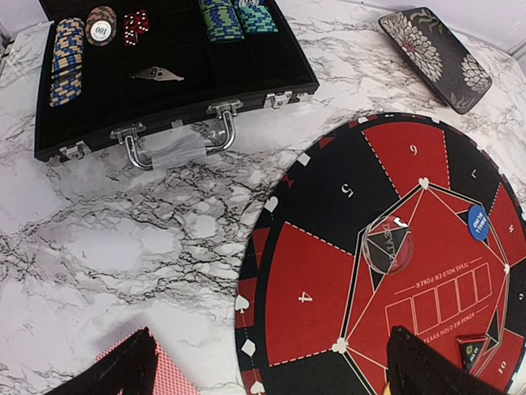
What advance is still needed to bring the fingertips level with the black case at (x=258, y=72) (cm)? 23.8
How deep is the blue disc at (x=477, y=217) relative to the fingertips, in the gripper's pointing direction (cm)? 20.5
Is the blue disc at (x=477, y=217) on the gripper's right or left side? right
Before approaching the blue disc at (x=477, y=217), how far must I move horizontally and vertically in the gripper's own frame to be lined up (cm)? right 28.3, then down 5.7
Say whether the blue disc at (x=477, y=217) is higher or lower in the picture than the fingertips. higher
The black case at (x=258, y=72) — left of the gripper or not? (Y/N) Y
